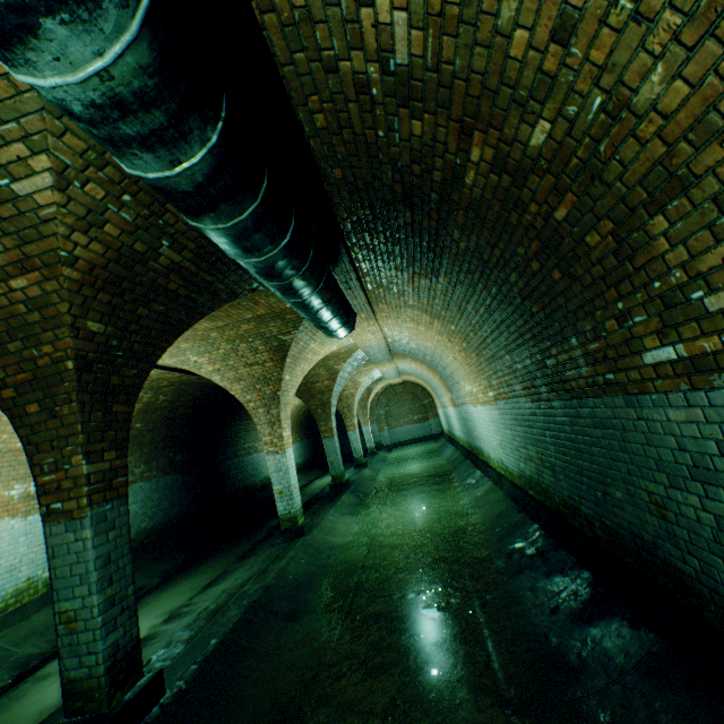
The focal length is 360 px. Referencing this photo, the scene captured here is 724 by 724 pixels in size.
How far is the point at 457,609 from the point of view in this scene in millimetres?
4574

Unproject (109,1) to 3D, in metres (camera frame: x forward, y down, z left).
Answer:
(1.13, -1.12, 0.79)

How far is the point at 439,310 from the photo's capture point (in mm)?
6629

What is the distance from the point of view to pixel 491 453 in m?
8.84

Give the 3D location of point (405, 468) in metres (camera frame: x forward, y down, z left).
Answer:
(17.17, 5.07, -2.07)

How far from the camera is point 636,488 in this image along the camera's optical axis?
2871mm

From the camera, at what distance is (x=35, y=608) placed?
274 inches

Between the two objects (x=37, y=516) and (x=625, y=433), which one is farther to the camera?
(x=37, y=516)

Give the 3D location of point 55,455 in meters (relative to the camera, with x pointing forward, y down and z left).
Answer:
(3.29, 0.85, 2.78)

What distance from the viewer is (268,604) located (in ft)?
16.7

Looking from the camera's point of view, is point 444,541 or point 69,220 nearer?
point 69,220

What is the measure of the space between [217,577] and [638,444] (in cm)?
801

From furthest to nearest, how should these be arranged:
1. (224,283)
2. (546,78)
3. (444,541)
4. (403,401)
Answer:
(403,401)
(444,541)
(224,283)
(546,78)

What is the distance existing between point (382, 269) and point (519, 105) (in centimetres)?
361

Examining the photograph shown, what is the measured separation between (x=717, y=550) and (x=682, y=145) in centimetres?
228

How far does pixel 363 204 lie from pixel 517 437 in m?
4.48

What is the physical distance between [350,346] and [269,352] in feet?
12.4

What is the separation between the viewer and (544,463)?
4984 millimetres

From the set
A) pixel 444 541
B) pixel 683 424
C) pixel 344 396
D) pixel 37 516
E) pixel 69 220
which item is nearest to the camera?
pixel 683 424

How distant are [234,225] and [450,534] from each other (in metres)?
6.79

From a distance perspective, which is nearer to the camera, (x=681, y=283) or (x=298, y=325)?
(x=681, y=283)

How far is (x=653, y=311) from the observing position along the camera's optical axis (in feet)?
6.97

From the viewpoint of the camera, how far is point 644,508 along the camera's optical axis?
112 inches
